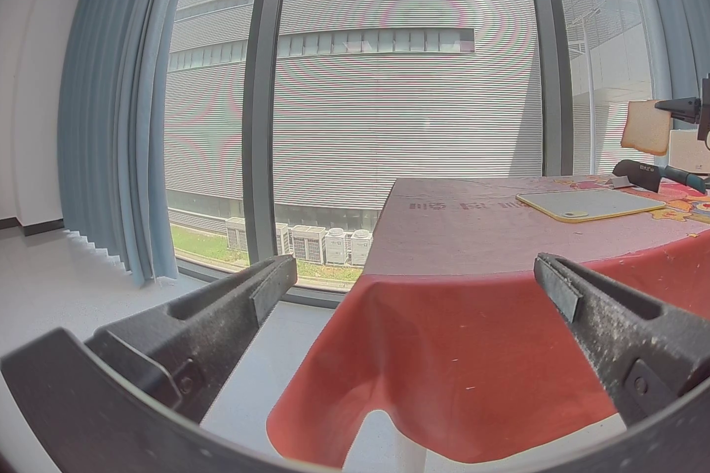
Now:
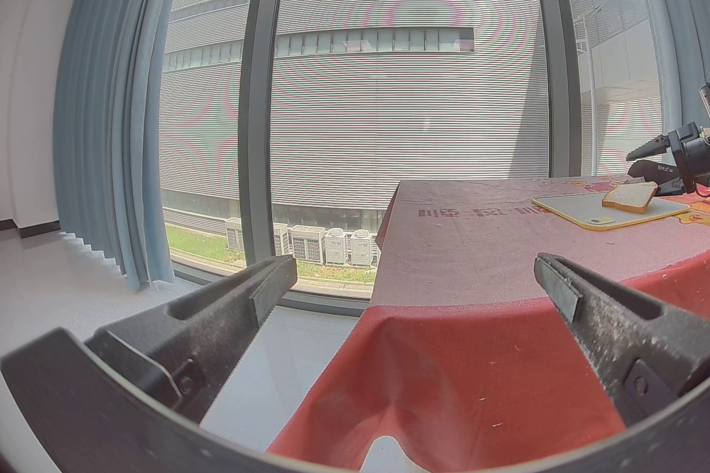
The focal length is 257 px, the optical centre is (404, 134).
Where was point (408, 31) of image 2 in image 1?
[409, 32]
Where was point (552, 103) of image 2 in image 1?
[546, 104]
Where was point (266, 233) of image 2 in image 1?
[269, 232]
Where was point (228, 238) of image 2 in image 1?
[229, 238]
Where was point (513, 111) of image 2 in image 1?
[512, 111]
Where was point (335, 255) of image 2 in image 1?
[336, 255]
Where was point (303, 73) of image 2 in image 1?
[305, 73]
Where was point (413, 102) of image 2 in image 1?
[411, 103]
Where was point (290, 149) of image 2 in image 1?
[291, 149]
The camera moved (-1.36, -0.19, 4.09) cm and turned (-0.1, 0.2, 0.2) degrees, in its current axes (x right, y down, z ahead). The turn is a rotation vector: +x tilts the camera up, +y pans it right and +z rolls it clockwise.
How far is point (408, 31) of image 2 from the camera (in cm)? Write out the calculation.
Match in image 1: (409, 32)
Lens distortion: small
Corrected for the turn = (409, 32) rotated by (0.1, -0.2, -0.2) degrees = (408, 31)
Shift in x = 408 - 408 = 0 px, too small to triangulate
Estimated depth ≈ 119.2 cm
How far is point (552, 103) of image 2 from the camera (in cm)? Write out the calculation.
Match in image 1: (546, 104)
Lens distortion: too large to triangulate
Estimated depth ≈ 112.0 cm
